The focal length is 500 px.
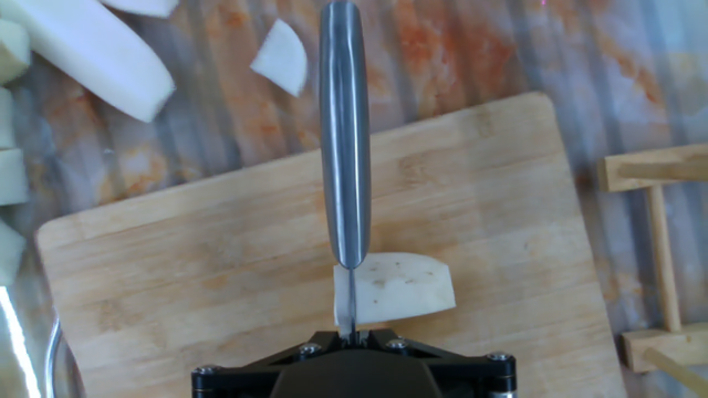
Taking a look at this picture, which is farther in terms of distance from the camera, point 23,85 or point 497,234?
point 23,85

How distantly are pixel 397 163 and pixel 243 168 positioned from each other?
0.333ft

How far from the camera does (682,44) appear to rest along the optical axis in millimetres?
314

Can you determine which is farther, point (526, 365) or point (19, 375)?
point (19, 375)

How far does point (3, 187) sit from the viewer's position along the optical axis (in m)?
0.31

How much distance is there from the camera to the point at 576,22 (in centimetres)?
31.6

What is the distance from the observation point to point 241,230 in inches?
12.33

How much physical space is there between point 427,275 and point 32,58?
294 mm

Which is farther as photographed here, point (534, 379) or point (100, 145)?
point (100, 145)

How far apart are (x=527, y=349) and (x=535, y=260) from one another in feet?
0.18

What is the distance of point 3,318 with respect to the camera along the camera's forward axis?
1.112 ft

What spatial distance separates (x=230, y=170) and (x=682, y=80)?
29.4cm

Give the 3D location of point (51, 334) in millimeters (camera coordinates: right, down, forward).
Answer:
(-206, 86, 335)

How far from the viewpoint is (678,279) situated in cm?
32.1

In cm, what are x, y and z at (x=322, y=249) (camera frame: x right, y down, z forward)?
(-2.2, 2.7, 31.1)

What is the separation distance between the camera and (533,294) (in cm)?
30.8

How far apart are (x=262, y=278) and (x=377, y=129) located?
120mm

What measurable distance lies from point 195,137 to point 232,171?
0.04m

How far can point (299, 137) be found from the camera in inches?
12.84

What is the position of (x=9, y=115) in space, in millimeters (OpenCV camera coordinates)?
(-227, -59, 325)

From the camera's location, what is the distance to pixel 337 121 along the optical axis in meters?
0.15
